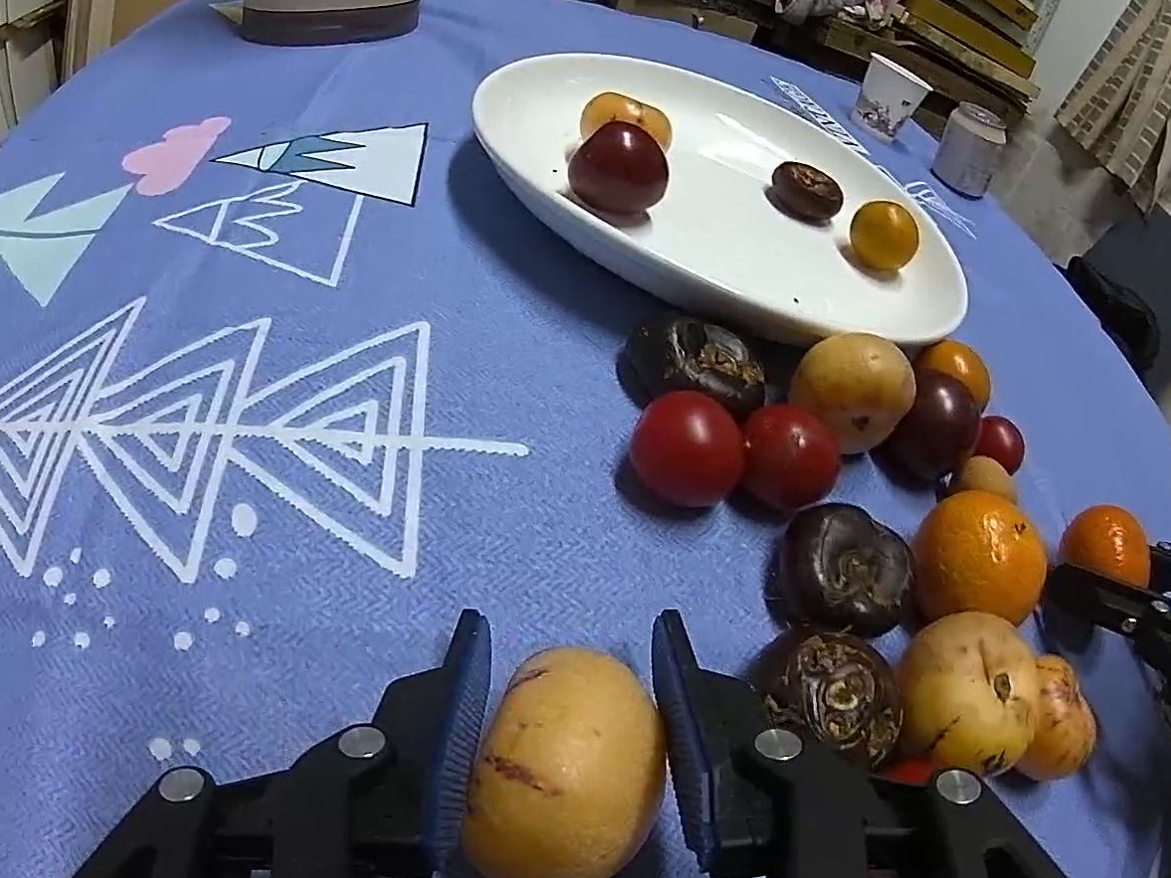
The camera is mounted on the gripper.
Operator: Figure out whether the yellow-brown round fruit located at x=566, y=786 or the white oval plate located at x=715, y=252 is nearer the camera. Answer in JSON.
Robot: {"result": "yellow-brown round fruit"}
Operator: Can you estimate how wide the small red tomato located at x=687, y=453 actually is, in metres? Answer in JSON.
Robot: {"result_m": 0.03}
